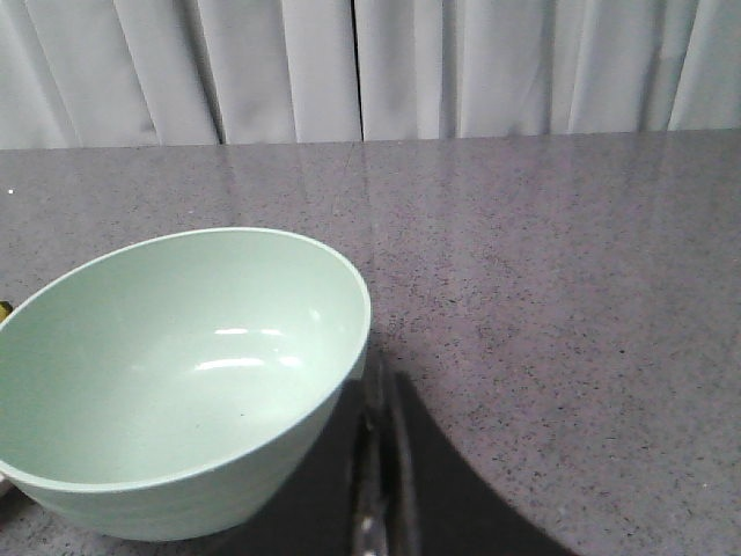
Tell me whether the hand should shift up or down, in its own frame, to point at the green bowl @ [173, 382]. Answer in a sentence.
In the gripper frame, pointing straight at the green bowl @ [173, 382] requires the gripper to move down.
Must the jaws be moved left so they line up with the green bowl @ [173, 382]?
yes
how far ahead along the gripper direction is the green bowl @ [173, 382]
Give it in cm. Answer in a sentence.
Projected onto the approach axis, the distance from the fingertips to the green bowl @ [173, 382] comes to 22.7 centimetres.
